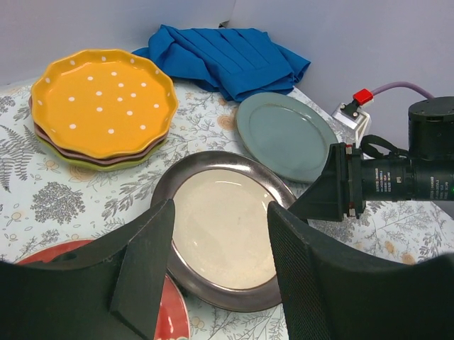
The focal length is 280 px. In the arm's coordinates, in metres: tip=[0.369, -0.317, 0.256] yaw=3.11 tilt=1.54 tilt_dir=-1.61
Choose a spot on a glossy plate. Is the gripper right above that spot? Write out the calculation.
Glossy plate: at (106, 103)
Where the gripper would land: (159, 303)
Gap right in the image ~ -0.122 m
Gap up in the image ~ 0.251 m
Image right, in the arm's axes = (cos(yaw), sin(yaw)) = (cos(3.11), sin(3.11)) = (-1.000, 0.032)
Image up, in the arm's axes = (-sin(yaw), cos(yaw)) = (-0.032, -1.000)
Move = gap right * image right + gap up * image up = -0.122 * (-1.000, 0.032) + 0.251 * (-0.032, -1.000) = (0.114, -0.255) m
New position = tip + move = (0.369, -0.317) + (0.114, -0.255) = (0.483, -0.572) m
Length of the move = sqrt(0.114**2 + (-0.255)**2) = 0.279 m
Lined up (within 0.02 m)? 0.279 >= 0.02, so no
